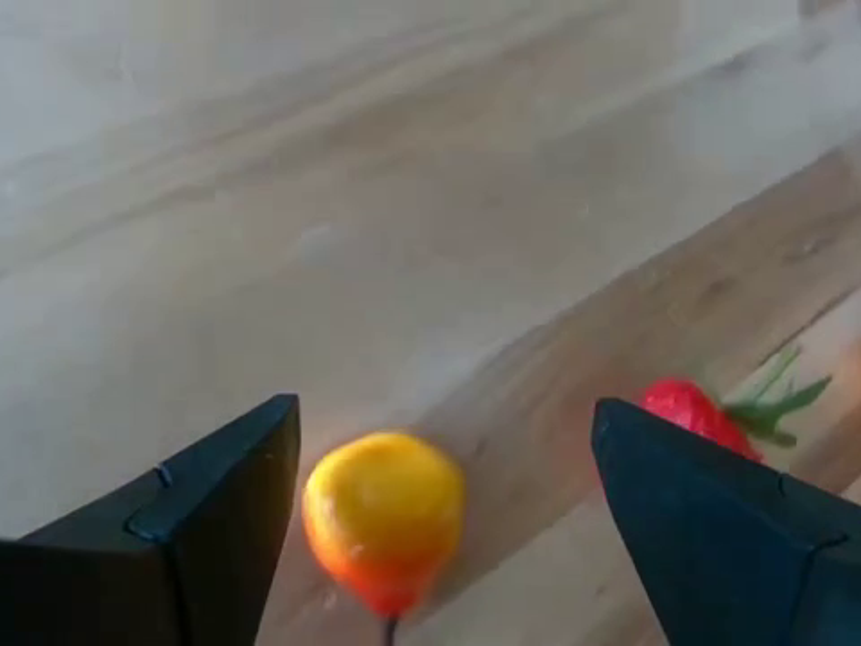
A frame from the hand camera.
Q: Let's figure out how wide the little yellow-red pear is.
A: 33 mm.
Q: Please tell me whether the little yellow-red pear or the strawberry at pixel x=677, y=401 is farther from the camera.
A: The strawberry.
